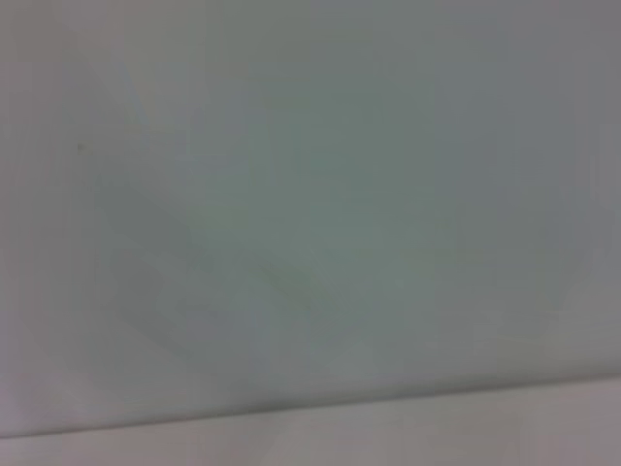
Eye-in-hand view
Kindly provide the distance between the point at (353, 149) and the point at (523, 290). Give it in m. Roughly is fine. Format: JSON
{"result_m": 0.16}
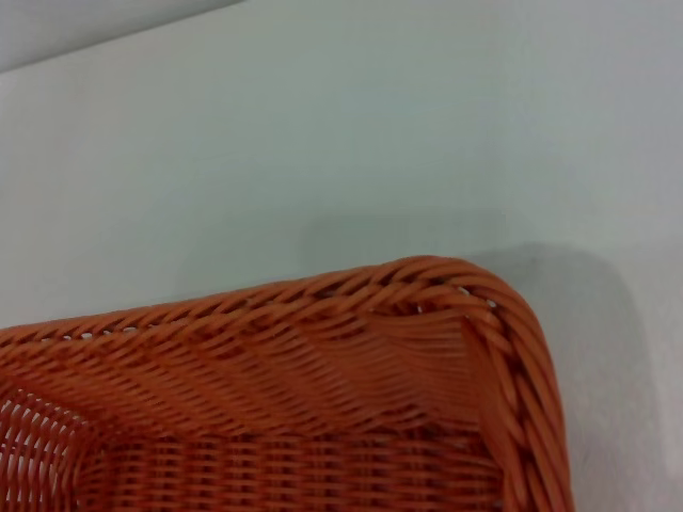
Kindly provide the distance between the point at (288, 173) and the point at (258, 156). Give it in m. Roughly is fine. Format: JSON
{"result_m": 0.03}
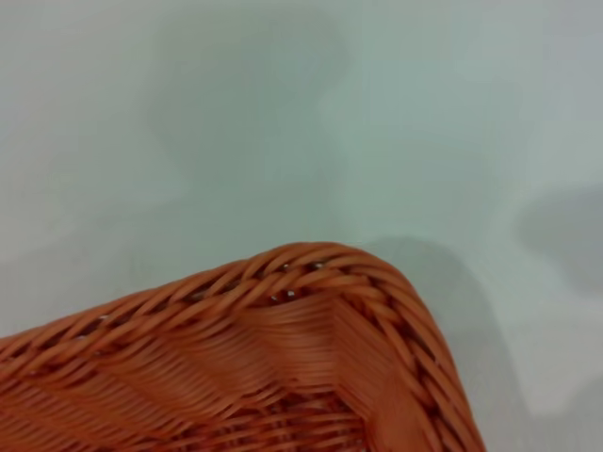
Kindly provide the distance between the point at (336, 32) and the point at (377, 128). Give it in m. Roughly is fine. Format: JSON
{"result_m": 0.06}
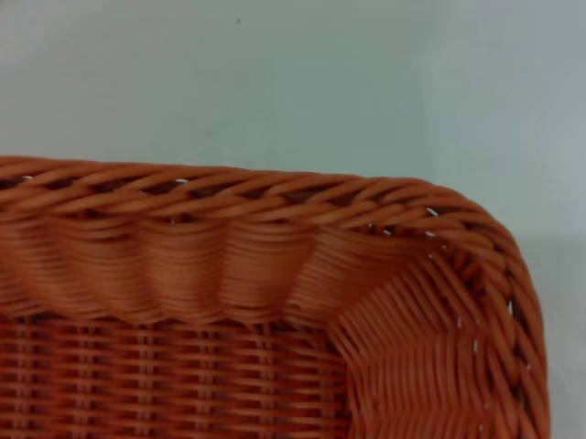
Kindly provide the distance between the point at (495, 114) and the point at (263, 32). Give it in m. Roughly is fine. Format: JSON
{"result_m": 0.12}
